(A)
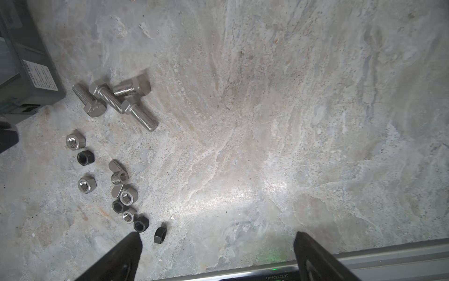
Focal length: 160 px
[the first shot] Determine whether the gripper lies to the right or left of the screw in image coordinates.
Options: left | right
right
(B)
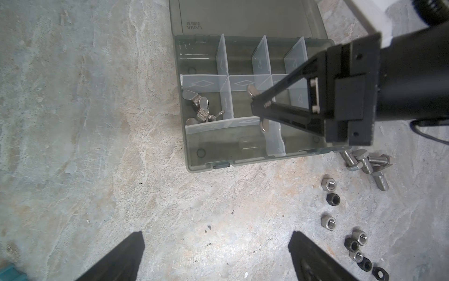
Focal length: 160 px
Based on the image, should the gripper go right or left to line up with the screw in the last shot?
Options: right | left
right
